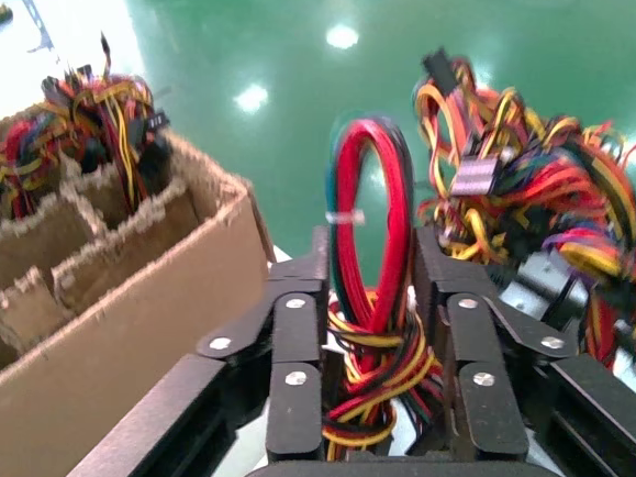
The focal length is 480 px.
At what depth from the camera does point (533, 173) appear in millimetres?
203

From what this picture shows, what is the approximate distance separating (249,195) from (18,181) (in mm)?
234

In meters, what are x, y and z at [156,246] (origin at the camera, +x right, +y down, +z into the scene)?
(-0.149, 0.008, 0.452)

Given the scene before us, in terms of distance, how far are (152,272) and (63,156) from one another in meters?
0.20

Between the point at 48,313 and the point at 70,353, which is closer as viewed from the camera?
the point at 70,353

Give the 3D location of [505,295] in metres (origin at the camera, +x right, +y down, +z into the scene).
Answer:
(0.109, 0.033, 0.271)

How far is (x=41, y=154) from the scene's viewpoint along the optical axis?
1.491 ft

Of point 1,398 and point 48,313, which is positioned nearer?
point 1,398

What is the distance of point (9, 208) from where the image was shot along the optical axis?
474mm

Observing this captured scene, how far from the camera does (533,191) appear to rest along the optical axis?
0.20 metres

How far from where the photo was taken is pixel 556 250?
189 millimetres

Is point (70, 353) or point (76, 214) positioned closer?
point (70, 353)

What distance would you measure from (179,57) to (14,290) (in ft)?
7.29

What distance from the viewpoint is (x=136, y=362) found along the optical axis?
1.269 ft

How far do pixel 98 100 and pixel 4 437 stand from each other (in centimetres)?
29.2

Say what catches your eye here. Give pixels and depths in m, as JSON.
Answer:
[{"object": "brown pulp-cardboard box", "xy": [92, 330], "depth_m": 0.336}]

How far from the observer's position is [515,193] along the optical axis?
0.686 feet

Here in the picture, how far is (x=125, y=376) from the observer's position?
386 mm
